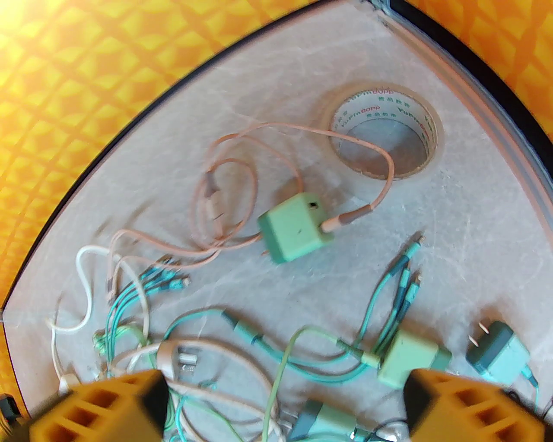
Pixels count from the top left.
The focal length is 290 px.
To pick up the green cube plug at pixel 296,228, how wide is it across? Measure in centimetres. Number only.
4.9
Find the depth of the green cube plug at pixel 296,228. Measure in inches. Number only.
7.9
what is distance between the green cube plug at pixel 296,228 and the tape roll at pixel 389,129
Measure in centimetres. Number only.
12.3
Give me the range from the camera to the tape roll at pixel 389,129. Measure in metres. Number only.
0.224
